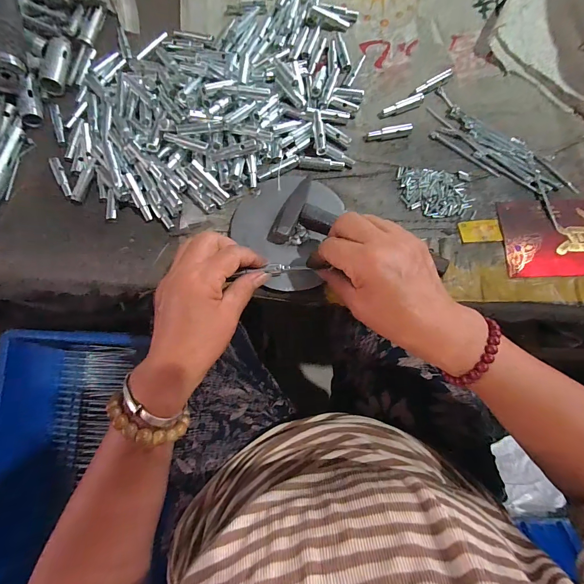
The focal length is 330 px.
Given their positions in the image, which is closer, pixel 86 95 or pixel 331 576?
pixel 331 576

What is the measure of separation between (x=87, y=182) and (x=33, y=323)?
64.4 cm

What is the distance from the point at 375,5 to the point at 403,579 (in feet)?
1.947

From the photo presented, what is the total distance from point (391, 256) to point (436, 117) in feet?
0.805

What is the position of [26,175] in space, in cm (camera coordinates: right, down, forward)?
(-30.3, -13.2, 37.9)

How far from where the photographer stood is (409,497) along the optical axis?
262 mm

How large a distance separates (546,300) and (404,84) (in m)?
0.297

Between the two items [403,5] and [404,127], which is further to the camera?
[403,5]

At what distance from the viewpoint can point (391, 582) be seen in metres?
0.213

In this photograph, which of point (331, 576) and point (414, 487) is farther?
point (414, 487)

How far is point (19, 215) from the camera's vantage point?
368 mm

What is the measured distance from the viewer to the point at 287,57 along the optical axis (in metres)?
0.403

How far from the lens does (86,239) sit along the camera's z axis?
363mm

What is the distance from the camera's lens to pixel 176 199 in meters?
0.349

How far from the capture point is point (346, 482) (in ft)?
0.972

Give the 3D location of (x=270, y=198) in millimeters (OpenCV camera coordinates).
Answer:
(-24, -101, 361)

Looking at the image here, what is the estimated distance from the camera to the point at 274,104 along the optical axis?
0.374 m

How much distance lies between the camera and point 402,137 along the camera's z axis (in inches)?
15.17

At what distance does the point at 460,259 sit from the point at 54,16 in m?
0.563

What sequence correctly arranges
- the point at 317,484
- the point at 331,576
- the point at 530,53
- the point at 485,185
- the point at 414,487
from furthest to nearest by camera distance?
the point at 530,53, the point at 485,185, the point at 317,484, the point at 414,487, the point at 331,576

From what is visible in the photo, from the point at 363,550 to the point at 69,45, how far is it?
0.596m

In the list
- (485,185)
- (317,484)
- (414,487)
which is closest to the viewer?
(414,487)

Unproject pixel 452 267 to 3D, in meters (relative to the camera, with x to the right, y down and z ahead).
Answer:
(0.168, -0.025, 0.349)
